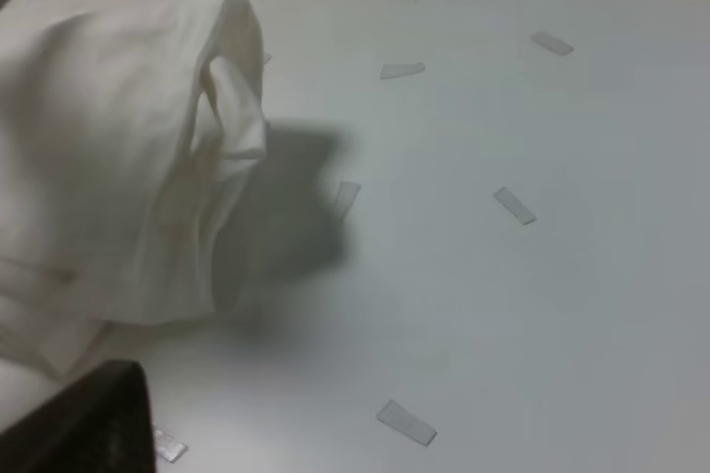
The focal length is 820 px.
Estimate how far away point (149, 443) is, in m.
0.120
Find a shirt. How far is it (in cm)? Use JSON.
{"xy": [124, 177], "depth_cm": 36.5}
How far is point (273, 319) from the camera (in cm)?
43.5
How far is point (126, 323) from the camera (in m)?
0.404
